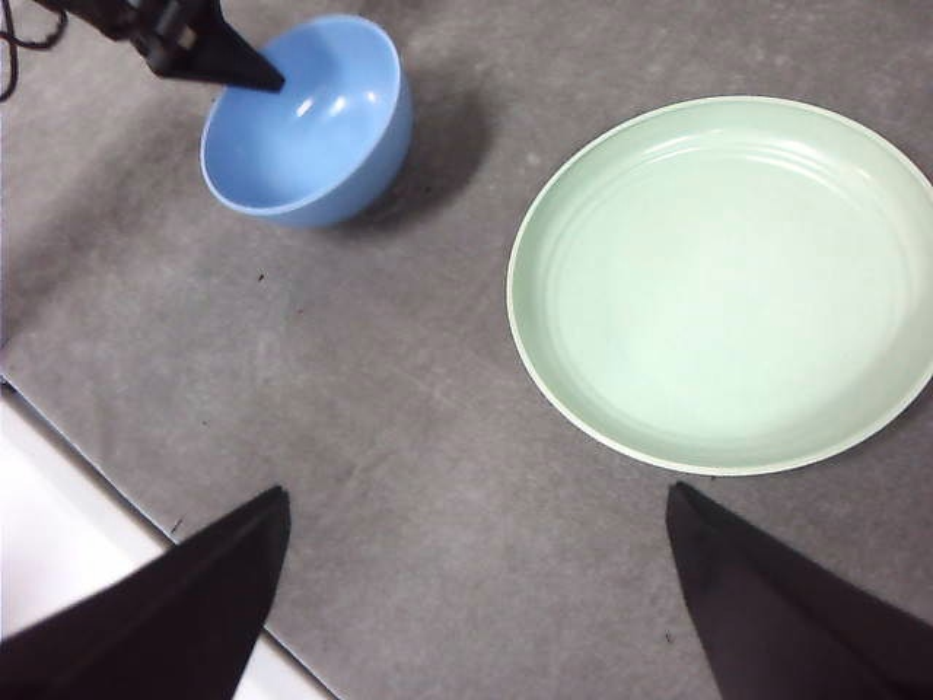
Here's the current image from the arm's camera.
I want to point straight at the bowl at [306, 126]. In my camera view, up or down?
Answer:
up
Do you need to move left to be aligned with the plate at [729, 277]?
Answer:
No
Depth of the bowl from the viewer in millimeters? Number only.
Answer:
438
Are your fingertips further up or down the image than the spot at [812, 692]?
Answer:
Up
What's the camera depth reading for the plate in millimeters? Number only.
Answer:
329
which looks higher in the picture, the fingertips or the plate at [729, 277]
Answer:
The plate at [729, 277]
